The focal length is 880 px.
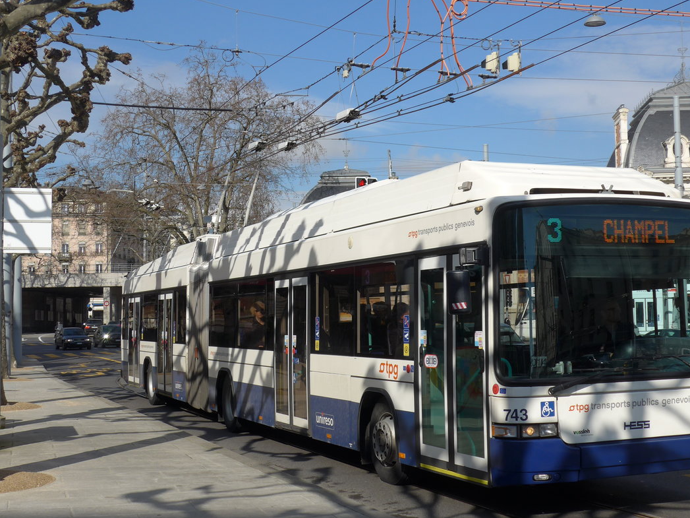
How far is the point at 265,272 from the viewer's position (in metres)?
13.5

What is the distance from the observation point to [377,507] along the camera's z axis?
8870 mm

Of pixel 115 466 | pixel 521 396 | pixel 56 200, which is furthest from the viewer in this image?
pixel 56 200

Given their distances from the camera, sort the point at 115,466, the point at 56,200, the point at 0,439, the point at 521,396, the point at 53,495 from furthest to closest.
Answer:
1. the point at 56,200
2. the point at 0,439
3. the point at 115,466
4. the point at 53,495
5. the point at 521,396

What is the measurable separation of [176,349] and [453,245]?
10854mm

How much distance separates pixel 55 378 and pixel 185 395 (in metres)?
14.1

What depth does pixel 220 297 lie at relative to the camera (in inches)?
611

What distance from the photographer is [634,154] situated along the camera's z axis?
6084 cm

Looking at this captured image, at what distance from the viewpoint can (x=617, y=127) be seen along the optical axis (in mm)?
67241

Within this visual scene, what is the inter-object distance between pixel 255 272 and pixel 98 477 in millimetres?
4689

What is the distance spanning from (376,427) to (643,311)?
3429 millimetres

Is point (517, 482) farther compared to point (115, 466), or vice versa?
point (115, 466)

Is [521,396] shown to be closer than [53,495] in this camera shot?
Yes

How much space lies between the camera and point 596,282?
25.7 feet

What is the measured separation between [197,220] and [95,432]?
23753 mm

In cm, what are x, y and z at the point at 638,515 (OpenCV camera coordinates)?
(272, 238, 809)

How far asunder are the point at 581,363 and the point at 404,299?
2.35 m

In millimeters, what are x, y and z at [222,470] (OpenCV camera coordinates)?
(-1475, 2546, 10604)

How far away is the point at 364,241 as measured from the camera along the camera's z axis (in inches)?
411

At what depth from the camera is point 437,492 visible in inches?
377

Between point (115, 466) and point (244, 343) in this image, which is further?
point (244, 343)

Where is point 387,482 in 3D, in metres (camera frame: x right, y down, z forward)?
(0.48, 2.53, 9.94)

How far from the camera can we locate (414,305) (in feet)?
30.3
